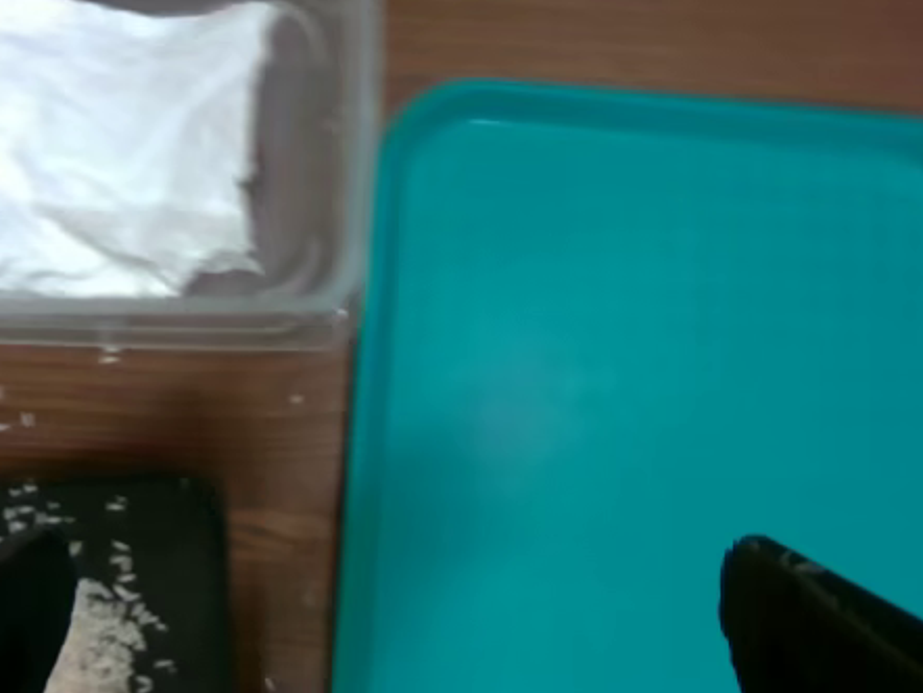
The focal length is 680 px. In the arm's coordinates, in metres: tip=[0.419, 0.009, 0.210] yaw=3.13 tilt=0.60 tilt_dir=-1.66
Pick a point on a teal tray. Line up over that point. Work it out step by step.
Teal tray: pixel (688, 353)
Spot straight below the gripper: (375, 465)
Gap right in the picture: about 0.146 m
Gap up in the picture: about 0.052 m
Picture right, in the arm's axes = (cos(yaw), sin(yaw)) = (cos(3.13), sin(3.13)) = (-1.000, 0.012)
Picture up, in the arm's axes = (-sin(yaw), cos(yaw)) = (-0.012, -1.000)
Move = gap right * picture right + gap up * picture up = 0.146 * (-1.000, 0.012) + 0.052 * (-0.012, -1.000) = (-0.147, -0.050) m
Goal = tip + move = (0.419, 0.009) + (-0.147, -0.050) = (0.272, -0.041) m
Length of the move = sqrt((-0.147)^2 + (-0.050)^2) = 0.155 m
Lined up already (within 0.02 m)? 0.155 >= 0.02, so no
